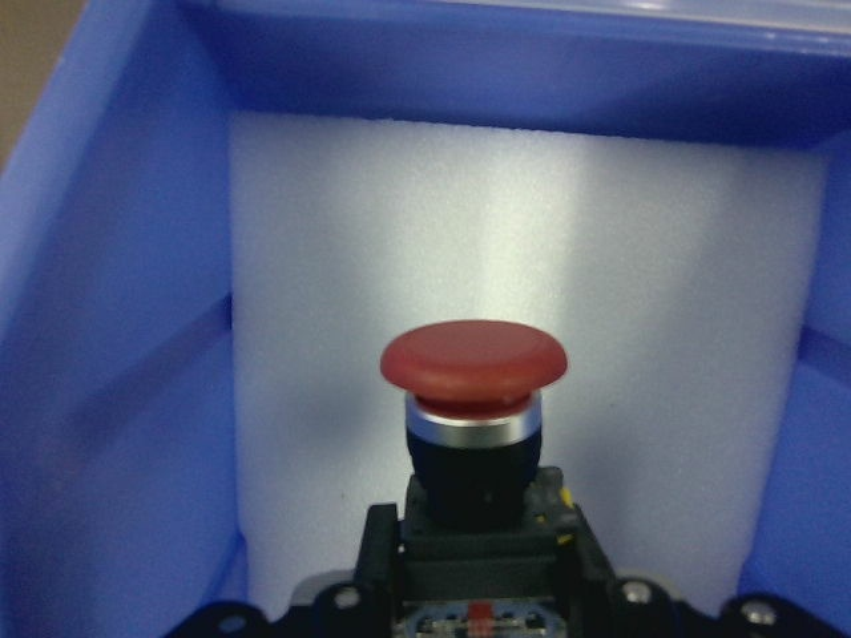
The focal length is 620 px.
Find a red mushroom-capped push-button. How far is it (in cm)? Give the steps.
Pixel: (480, 368)
Opposite edges: (380, 368), (565, 368)
Apparent size = 565 - 380 = 185 px
Actual size ≈ 4.1 cm
Distance from the camera = focal length · actual size / apparent size = 620 · 4.1 / 185 = 13.7 cm
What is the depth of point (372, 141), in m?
0.178
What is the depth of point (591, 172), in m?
0.181
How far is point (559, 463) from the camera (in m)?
0.204
